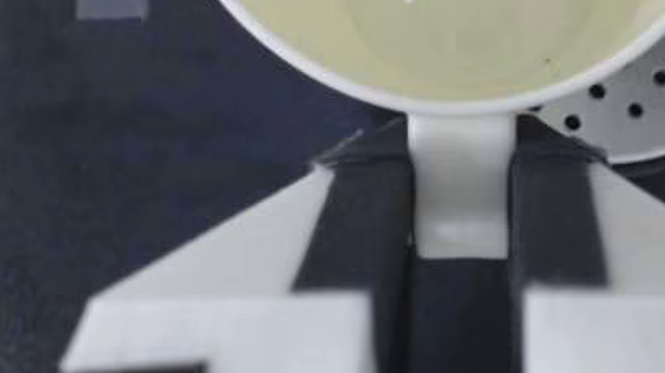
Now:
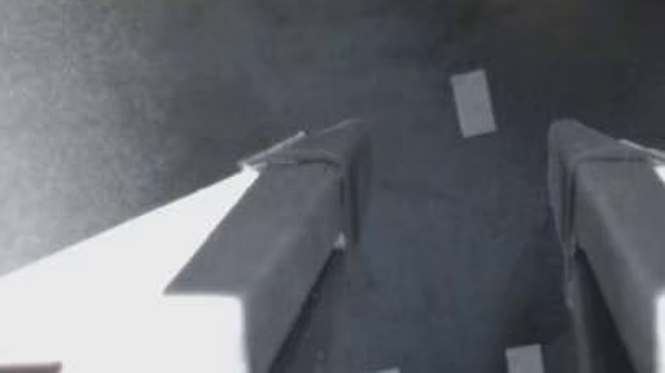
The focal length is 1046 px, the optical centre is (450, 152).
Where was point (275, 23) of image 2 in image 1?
[72, 187]
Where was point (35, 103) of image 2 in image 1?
out of view
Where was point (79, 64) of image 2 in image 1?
out of view
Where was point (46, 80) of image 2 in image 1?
out of view
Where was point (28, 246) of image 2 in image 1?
out of view
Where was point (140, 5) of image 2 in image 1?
out of view
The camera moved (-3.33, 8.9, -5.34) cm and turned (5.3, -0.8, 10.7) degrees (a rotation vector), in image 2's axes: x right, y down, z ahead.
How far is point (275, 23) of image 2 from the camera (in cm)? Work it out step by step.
Match in image 1: (72, 187)
Lens distortion: small
Without the rotation = (72, 187) rotated by (-5.3, 0.8, -10.7) degrees = (107, 352)
Parallax in y = 352 - 23 = 329 px
Pixels from centre = 352 - 152 = 200 px
Depth = (focal length · move down - pixels from centre · move ahead) / parallax = (1046 · 8.9 - 200 · (-5.34)) / 329 = (9309.4 - (-1068)) / 329 = 10377.4 / 329 = 31.5 cm
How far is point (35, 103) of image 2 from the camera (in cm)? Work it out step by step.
Match in image 1: out of view, so can't triangulate
Depth ≈ 31.5 cm
